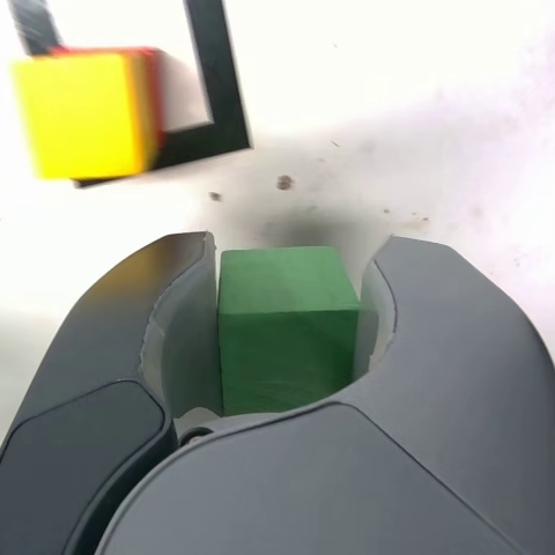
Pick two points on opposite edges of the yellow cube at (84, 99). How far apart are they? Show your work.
Real span ≈ 4.0 cm
Endpoints: (79, 54), (94, 177)
Apparent span = √((94 - 79)² + (177 - 54)²) = 124 px
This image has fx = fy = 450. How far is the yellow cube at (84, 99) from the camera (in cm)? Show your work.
Distance = focal length · real span / apparent span = 450 · 4.0 / 124 = 14.5 cm
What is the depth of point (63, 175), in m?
0.17
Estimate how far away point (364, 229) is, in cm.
26.0
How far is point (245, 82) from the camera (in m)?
0.22
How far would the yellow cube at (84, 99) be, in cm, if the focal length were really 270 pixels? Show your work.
Distance = focal length · real span / apparent span = 270 · 4.0 / 124 = 8.7 cm
